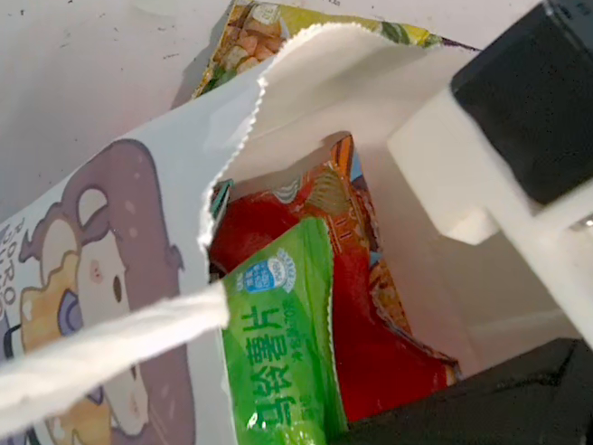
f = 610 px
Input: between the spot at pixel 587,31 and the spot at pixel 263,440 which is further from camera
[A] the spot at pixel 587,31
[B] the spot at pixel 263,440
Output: B
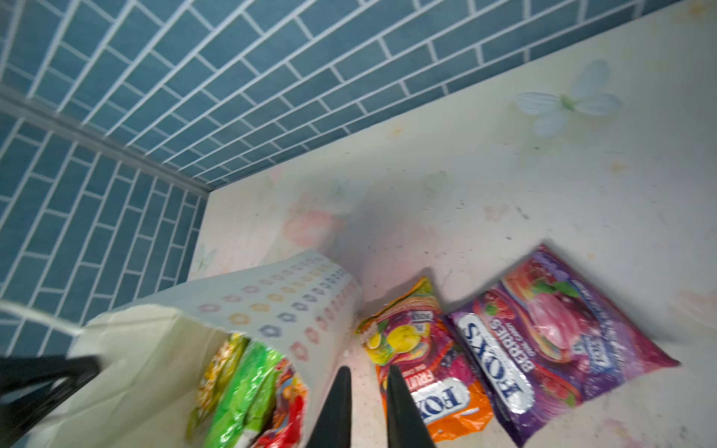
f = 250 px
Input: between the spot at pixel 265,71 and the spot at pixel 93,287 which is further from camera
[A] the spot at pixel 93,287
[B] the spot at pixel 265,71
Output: A
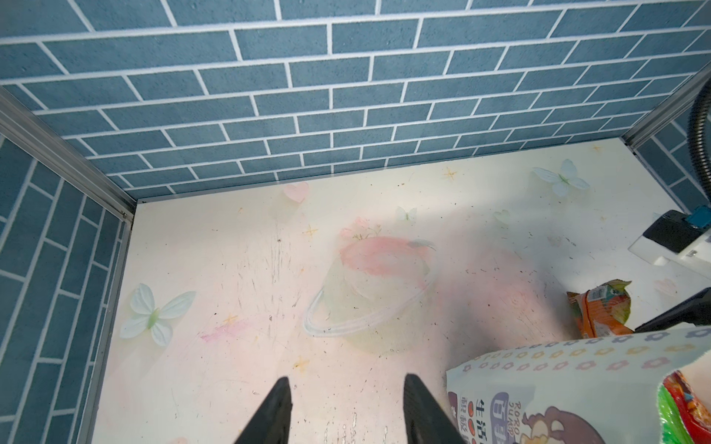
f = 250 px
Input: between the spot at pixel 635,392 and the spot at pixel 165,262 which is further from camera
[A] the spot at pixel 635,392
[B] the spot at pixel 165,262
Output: B
